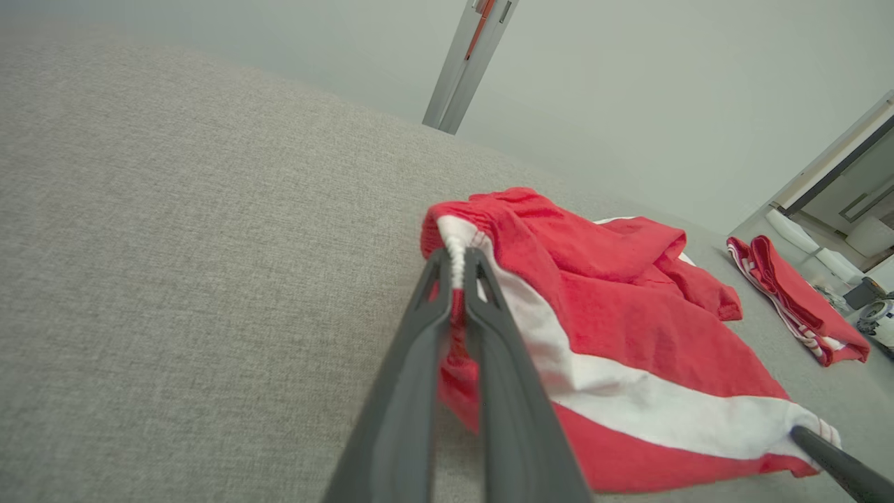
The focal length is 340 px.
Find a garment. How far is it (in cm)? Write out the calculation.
Pixel: (678, 414)
Edges: (516, 187), (727, 478)
Size in pixels = sqrt((727 - 516)^2 + (478 - 187)^2) = 359 px
Real size: about 21.3 cm
Depth = focal length * real size / size in pixels = 340 * 21.3 / 359 = 20.2 cm
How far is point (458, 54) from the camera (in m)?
0.621
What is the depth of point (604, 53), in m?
0.641
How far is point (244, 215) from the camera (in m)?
0.187
